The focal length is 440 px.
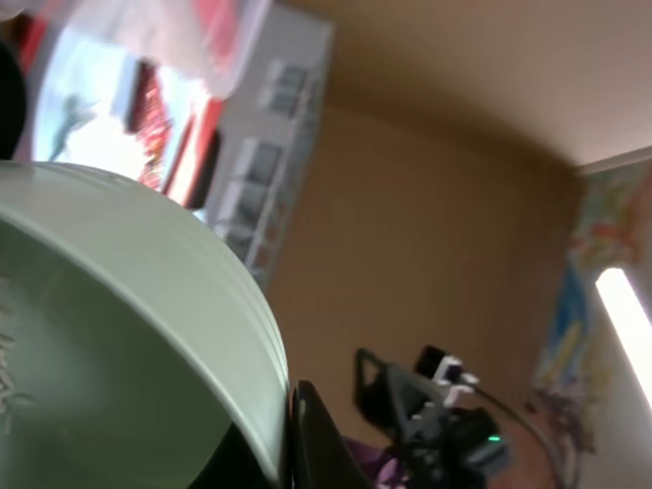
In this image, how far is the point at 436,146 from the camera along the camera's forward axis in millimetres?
1062

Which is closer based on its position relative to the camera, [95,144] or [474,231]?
[95,144]

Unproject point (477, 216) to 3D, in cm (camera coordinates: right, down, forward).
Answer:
(35.5, -6.6, 107.6)

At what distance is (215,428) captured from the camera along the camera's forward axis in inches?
4.72

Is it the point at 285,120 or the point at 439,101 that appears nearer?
the point at 285,120

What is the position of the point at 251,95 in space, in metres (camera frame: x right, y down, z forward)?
(-0.083, -0.166, 0.486)

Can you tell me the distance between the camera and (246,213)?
0.489 metres

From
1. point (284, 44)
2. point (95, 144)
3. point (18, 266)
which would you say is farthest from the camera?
point (284, 44)

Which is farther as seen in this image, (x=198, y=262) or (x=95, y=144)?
(x=95, y=144)

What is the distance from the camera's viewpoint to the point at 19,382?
0.400 ft

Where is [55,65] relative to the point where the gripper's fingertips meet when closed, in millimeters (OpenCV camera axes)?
(-122, -121, 108)

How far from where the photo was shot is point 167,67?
32.0cm

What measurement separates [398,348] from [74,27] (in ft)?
3.243

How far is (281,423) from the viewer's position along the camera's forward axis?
0.242 ft

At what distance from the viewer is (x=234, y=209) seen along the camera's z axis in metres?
0.487

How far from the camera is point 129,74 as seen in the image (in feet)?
0.895

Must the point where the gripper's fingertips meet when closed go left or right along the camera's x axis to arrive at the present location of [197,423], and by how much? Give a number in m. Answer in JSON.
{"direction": "left", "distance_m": 0.027}

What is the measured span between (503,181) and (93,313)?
1.078 meters

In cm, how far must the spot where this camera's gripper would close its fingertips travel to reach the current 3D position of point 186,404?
4.3

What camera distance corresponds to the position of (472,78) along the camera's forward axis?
782mm

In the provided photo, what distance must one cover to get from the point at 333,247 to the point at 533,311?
0.501 metres

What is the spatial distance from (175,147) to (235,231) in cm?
13.2

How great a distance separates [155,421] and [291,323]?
952 mm

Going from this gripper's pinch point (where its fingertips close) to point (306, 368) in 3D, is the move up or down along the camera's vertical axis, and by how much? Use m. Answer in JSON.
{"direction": "down", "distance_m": 0.269}

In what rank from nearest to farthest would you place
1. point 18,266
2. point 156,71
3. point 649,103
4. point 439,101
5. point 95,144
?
point 18,266
point 95,144
point 156,71
point 649,103
point 439,101

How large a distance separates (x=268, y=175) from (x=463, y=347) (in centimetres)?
78.7

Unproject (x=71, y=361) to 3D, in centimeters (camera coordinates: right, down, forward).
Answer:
(-7.6, 3.5, 12.5)
